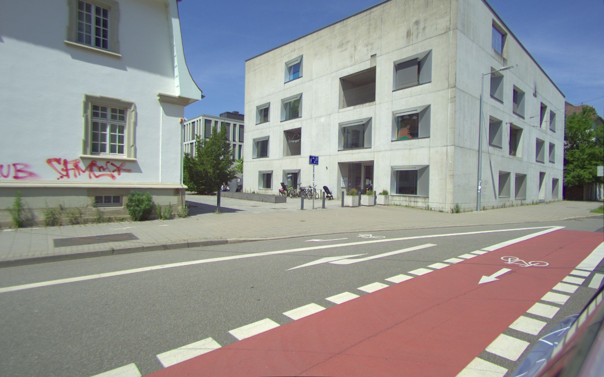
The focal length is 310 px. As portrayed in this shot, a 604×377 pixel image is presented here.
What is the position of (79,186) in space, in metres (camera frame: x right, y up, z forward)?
(-6.63, -0.04, 9.49)

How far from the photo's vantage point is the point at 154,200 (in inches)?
431

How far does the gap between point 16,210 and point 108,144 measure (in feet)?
9.78

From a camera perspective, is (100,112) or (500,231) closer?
(100,112)

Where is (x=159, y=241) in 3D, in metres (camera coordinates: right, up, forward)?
(-3.38, -1.33, 7.66)

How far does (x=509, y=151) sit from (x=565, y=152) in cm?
1598

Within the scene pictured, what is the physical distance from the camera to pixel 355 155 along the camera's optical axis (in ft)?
77.2

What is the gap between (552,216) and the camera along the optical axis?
18096 millimetres

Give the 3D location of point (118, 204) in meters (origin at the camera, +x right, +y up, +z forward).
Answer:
(-5.99, -0.64, 10.41)

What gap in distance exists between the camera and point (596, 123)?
141 ft

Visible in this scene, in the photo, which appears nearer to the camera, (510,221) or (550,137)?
(510,221)

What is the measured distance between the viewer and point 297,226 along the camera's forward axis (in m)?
10.9

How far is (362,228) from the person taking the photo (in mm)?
11103

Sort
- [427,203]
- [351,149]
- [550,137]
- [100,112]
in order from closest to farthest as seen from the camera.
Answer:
[100,112] → [427,203] → [351,149] → [550,137]

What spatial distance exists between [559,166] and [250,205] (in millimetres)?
36054

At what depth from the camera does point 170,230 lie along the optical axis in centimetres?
898

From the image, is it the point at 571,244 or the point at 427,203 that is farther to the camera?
the point at 427,203

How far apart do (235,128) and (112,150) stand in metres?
52.0

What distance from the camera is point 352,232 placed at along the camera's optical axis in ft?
34.4

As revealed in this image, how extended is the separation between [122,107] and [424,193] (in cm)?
1682

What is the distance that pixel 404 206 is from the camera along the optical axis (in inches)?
765

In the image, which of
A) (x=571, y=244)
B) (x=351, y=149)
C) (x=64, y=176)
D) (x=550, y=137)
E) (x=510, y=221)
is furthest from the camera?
(x=550, y=137)

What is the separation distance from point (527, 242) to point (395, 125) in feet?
45.3
